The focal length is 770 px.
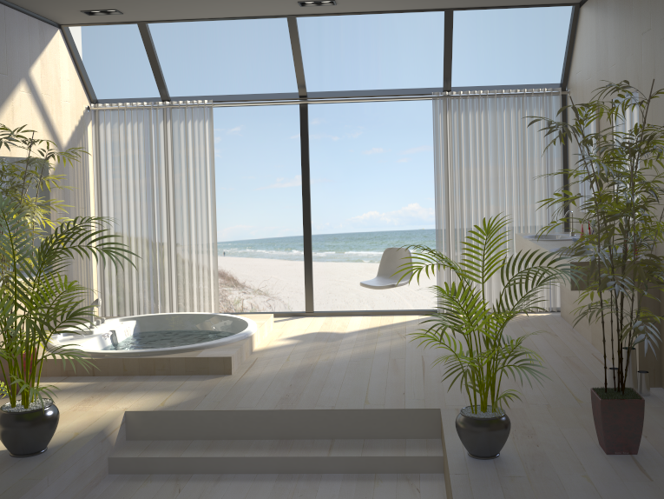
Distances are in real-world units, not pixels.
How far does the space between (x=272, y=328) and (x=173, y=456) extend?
2.68 m

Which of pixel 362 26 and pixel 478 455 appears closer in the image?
pixel 478 455

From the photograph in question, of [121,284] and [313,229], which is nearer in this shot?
[121,284]

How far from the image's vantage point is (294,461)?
13.9ft

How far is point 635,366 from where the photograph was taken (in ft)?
14.6

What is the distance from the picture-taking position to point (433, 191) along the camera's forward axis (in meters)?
17.4

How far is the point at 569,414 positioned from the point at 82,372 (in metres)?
3.27

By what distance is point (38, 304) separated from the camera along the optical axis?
3.85 meters

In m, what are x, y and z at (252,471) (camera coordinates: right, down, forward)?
(-0.43, 1.20, 4.27)

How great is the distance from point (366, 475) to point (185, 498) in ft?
3.10

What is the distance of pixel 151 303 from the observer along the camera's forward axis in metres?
7.51

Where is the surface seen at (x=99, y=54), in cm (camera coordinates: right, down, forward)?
(-483, -405, 1589)

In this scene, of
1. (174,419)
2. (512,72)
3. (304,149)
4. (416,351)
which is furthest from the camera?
(512,72)

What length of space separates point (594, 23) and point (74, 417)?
15.4 feet

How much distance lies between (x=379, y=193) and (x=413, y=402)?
13207 mm

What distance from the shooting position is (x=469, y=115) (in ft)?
23.1

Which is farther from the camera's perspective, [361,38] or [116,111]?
[361,38]

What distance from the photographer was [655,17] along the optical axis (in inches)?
175

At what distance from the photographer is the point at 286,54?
17270 mm

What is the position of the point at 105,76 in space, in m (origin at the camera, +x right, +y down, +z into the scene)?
(-4.72, -3.60, 16.00)

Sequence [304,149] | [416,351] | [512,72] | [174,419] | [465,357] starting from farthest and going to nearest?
1. [512,72]
2. [304,149]
3. [416,351]
4. [174,419]
5. [465,357]

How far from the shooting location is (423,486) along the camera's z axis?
4.01m

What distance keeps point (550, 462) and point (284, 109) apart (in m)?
14.6
